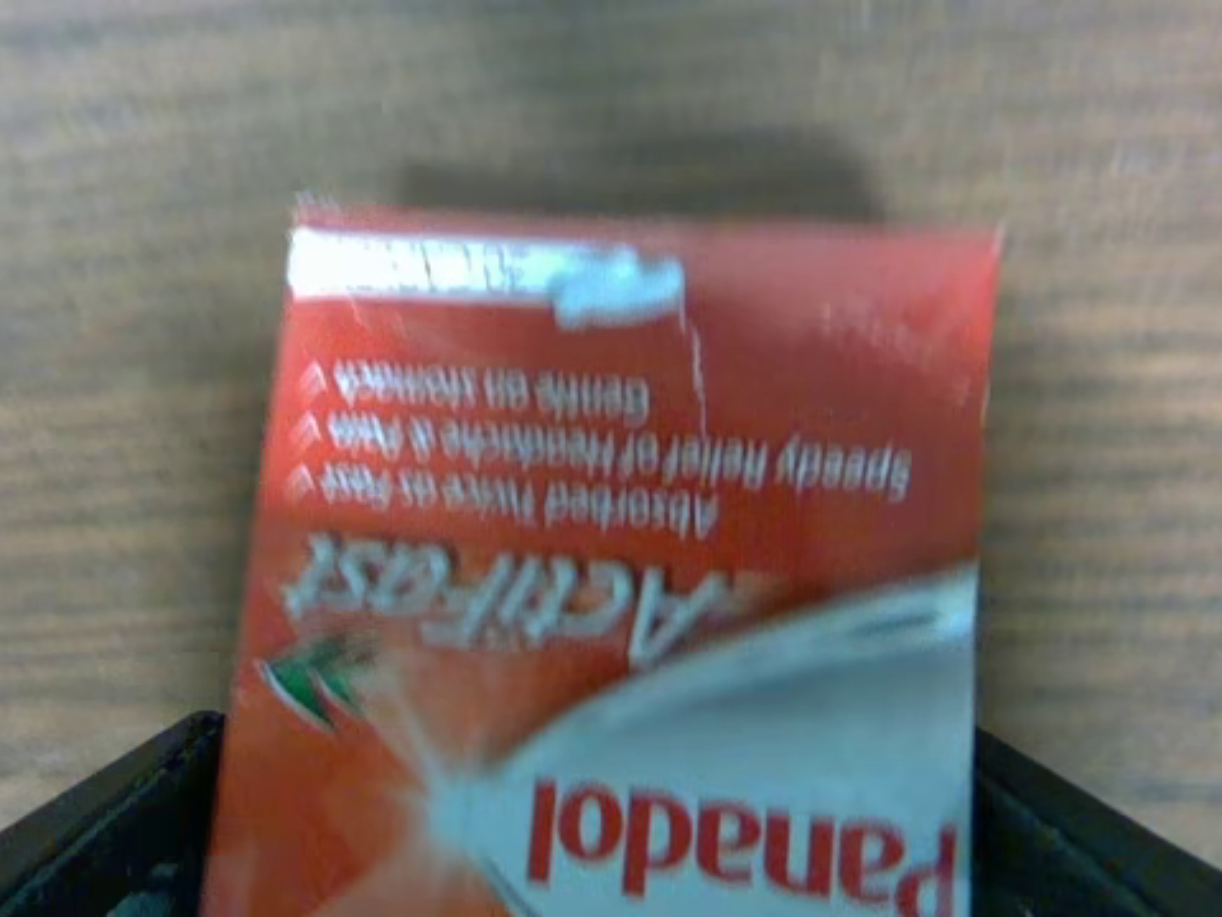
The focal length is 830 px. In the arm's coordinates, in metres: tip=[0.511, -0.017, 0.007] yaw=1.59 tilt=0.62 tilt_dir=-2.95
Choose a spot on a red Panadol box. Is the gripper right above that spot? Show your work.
Red Panadol box: at (619, 510)
Where the gripper would land: (544, 752)
Offset right in the image ≈ 0.009 m
Offset up in the image ≈ 0.025 m
Image right, in the arm's axes = (cos(yaw), sin(yaw)) = (cos(1.59), sin(1.59)) = (-0.019, 1.000)
Image up, in the arm's axes = (-sin(yaw), cos(yaw)) = (-1.000, -0.019)
Move = offset right · image right + offset up · image up = 0.009 · (-0.019, 1.000) + 0.025 · (-1.000, -0.019) = (-0.025, 0.009) m
Goal = tip + move = (0.511, -0.017) + (-0.025, 0.009) = (0.486, -0.008) m
Length of the move = √((-0.025)² + 0.009²) = 0.027 m
Lined up (within 0.02 m)? 0.027 ≥ 0.02, so no
